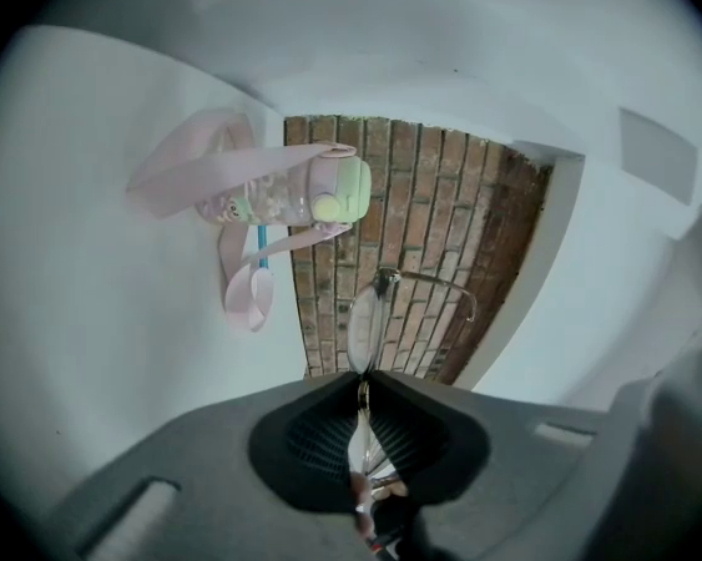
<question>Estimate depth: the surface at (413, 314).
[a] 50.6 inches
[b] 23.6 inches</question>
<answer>b</answer>
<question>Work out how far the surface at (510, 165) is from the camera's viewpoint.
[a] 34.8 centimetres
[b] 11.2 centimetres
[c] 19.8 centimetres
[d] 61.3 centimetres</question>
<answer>a</answer>
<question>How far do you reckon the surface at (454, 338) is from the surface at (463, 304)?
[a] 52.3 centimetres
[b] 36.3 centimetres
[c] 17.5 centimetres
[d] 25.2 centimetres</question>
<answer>c</answer>
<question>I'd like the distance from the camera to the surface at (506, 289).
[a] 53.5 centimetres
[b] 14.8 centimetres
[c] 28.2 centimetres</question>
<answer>a</answer>
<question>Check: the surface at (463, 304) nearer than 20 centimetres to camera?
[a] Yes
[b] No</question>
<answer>b</answer>
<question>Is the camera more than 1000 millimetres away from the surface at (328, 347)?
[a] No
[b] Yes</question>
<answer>a</answer>
